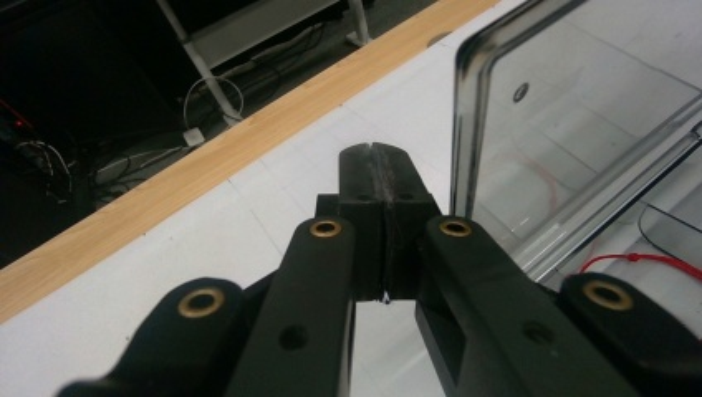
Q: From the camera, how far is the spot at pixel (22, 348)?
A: Estimated at 24.5 centimeters.
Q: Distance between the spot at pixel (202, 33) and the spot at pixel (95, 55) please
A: roughly 37.5 centimeters
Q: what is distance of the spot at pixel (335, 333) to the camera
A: Roughly 5.3 centimeters from the viewpoint.
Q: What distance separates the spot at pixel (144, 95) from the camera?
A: I'd say 137.4 centimeters.
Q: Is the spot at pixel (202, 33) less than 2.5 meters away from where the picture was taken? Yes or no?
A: yes
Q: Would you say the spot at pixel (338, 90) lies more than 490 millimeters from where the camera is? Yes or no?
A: no
